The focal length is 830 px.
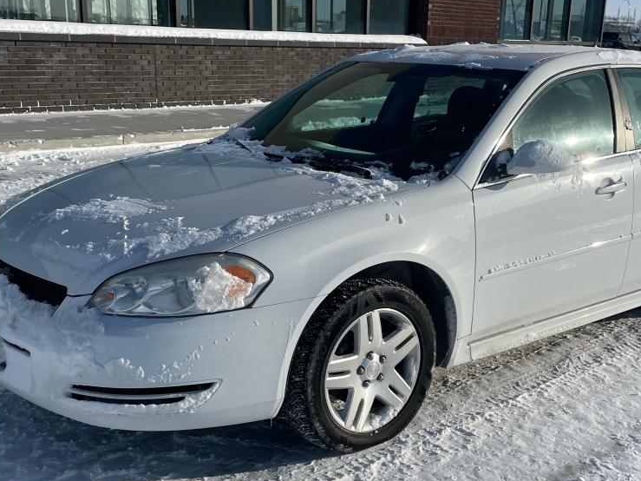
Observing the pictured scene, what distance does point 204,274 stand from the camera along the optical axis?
2890mm

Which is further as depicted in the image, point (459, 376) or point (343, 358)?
point (459, 376)

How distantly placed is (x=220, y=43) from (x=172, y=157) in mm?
10642

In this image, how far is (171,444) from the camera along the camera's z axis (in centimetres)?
329

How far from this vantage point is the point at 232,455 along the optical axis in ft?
10.6

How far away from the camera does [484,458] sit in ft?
10.6

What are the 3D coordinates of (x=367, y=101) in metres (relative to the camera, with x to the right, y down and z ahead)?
(0.25, -0.74, 4.50)

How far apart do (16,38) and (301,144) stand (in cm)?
918

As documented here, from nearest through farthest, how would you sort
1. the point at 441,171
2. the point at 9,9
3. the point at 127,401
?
the point at 127,401 < the point at 441,171 < the point at 9,9

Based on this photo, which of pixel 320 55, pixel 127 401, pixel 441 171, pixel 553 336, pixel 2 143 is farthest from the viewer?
pixel 320 55

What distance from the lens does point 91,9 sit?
13197mm

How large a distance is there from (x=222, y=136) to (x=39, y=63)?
28.5 ft

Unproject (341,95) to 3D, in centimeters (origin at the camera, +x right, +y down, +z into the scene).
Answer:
(12, -80, 467)

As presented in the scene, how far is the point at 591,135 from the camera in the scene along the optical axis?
408 centimetres

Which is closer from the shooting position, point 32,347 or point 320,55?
point 32,347

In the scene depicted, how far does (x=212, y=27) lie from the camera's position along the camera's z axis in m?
14.6

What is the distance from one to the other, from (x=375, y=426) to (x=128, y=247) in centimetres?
119

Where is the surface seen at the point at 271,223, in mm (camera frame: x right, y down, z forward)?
(-179, -61, 3089)

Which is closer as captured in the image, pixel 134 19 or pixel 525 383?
pixel 525 383

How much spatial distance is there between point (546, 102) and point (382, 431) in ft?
5.76

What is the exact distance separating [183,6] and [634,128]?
1113 cm

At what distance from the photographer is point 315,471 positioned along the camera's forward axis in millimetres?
3128

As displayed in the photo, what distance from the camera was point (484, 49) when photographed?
15.2ft
